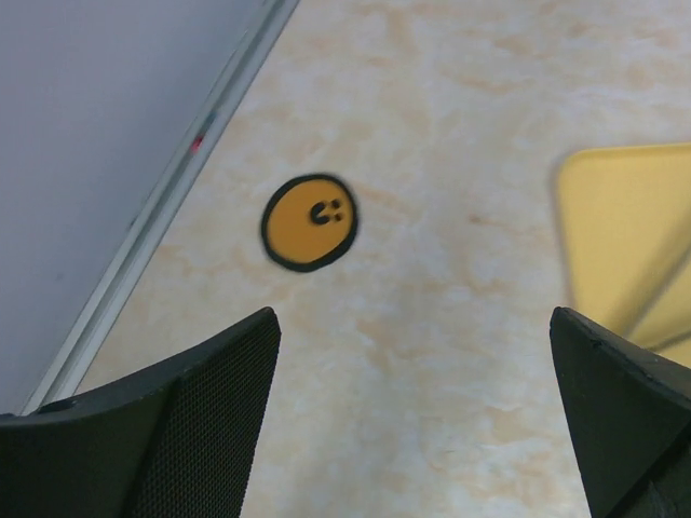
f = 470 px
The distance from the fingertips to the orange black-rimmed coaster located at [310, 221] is 270 mm.
